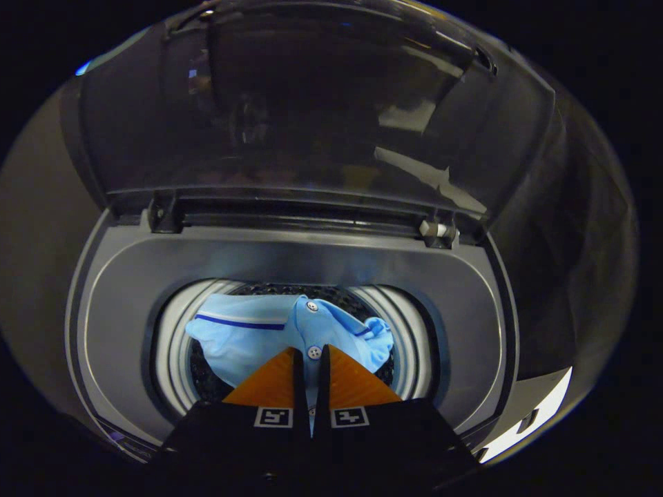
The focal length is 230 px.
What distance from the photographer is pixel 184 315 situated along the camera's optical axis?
191 mm

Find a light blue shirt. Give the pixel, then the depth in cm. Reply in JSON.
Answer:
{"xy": [254, 332], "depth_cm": 14.6}

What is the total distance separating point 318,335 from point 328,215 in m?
0.110

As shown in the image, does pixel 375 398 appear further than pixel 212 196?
No

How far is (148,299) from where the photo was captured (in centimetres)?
15.3

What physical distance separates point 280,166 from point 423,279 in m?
0.182

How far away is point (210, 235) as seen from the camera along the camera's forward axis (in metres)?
0.158

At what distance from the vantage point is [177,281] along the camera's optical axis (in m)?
0.182

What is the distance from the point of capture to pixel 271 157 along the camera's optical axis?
14.1 cm

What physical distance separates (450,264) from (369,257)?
0.081 m

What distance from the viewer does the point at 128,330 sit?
0.389 ft

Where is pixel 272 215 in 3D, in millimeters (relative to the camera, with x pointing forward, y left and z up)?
(180, 48, 32)

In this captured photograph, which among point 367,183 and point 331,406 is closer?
point 331,406

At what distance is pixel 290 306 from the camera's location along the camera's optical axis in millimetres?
158

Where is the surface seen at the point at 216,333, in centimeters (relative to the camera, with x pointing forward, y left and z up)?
(14.2, 8.5, -7.2)

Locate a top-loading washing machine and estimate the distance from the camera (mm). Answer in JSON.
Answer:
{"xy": [296, 263], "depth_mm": 198}

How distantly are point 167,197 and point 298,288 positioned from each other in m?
0.165

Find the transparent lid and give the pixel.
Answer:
(311, 103)

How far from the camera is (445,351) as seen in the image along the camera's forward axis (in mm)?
197

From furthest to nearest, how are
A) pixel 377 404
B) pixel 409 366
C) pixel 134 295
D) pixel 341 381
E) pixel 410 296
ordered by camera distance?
pixel 410 296, pixel 409 366, pixel 134 295, pixel 341 381, pixel 377 404
